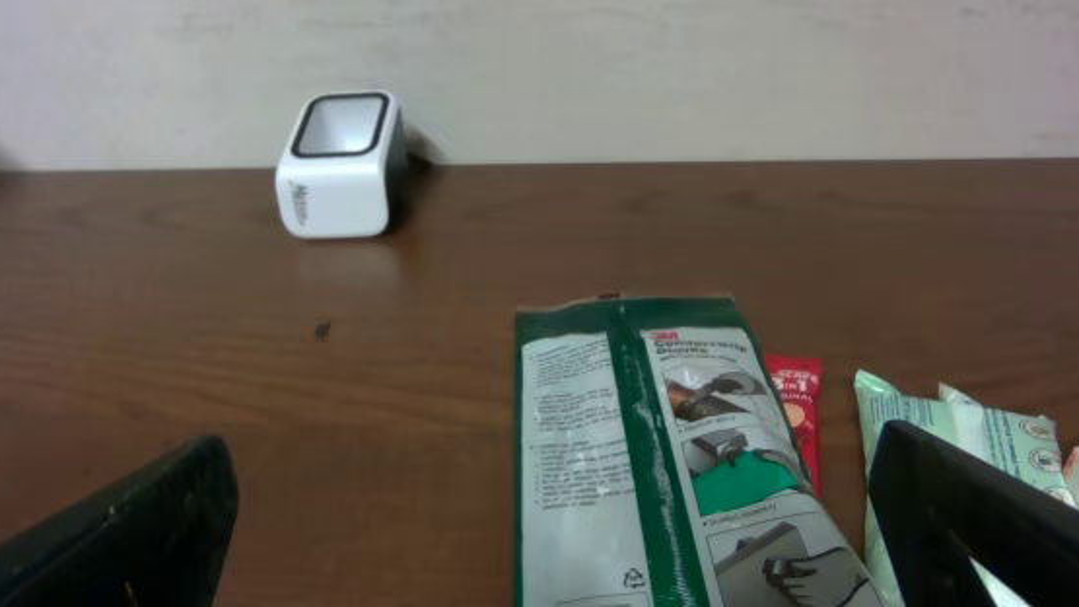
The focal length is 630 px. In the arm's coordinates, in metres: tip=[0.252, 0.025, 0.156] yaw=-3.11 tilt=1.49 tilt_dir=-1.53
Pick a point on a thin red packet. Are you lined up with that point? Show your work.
Thin red packet: at (796, 372)
Going straight down, the gripper lands: below the image
Offset right in the image ≈ 0.124 m
Offset up in the image ≈ 0.200 m
Image right, in the arm's axes = (cos(yaw), sin(yaw)) = (cos(-3.11), sin(-3.11)) = (-1.000, -0.032)
Image up, in the arm's axes = (-sin(yaw), cos(yaw)) = (0.032, -1.000)
Move = offset right · image right + offset up · image up = 0.124 · (-1.000, -0.032) + 0.200 · (0.032, -1.000) = (-0.118, -0.204) m
Goal = tip + move = (0.252, 0.025) + (-0.118, -0.204) = (0.134, -0.179) m
Length of the move = √((-0.118)² + (-0.204)²) = 0.236 m
Lined up (within 0.02 m)? 0.236 ≥ 0.02, so no
